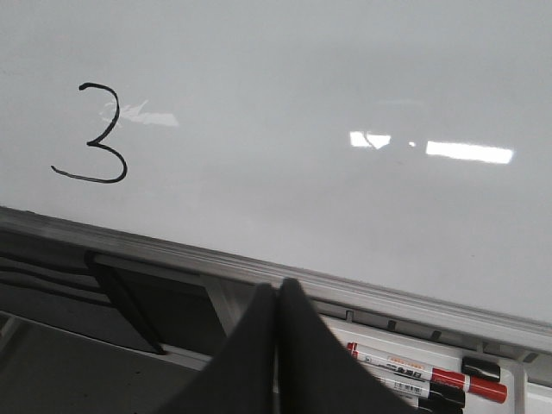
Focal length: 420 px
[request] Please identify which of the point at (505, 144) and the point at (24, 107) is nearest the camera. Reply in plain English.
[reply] It's the point at (505, 144).
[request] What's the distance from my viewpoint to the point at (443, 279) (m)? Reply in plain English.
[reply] Approximately 0.284 metres.
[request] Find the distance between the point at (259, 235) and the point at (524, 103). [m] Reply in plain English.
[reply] approx 0.188 metres
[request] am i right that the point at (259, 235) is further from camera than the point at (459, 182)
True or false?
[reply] true
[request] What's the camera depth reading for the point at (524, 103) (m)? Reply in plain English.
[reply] It's 0.244 metres away.
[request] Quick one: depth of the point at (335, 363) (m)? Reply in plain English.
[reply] Maybe 0.075 metres.
